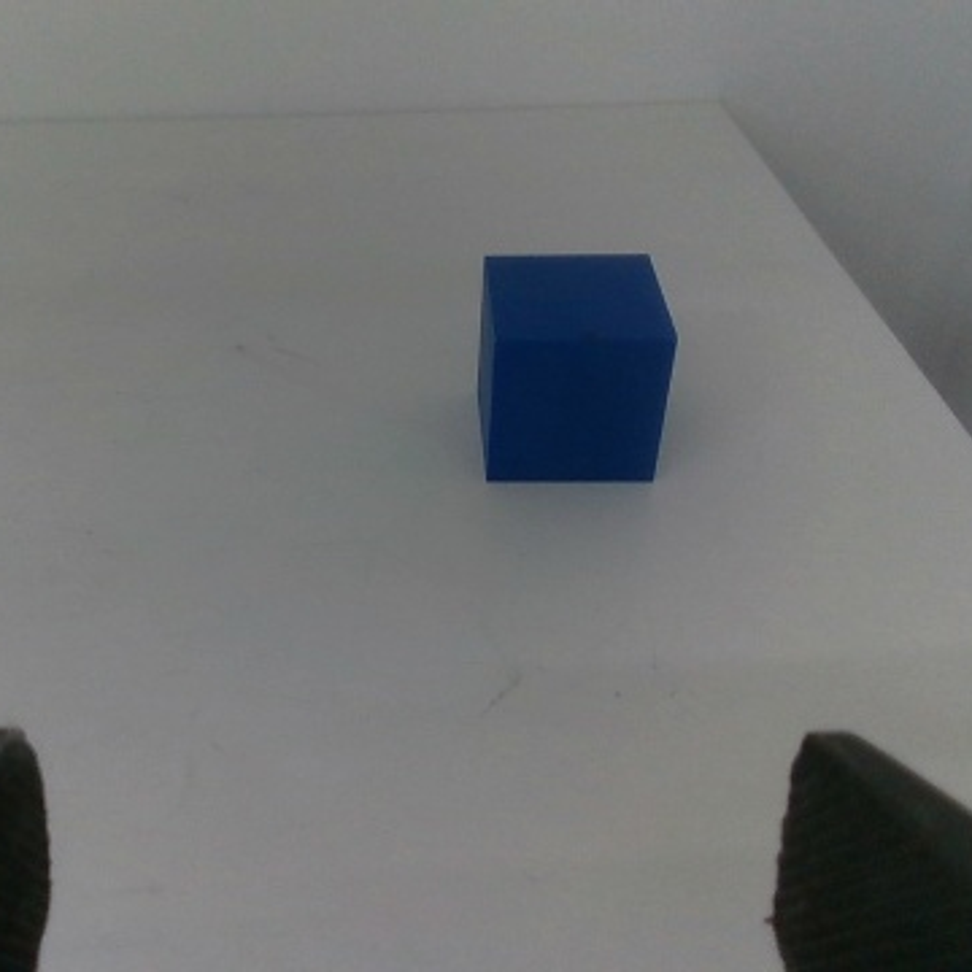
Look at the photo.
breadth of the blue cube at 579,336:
5.4cm.
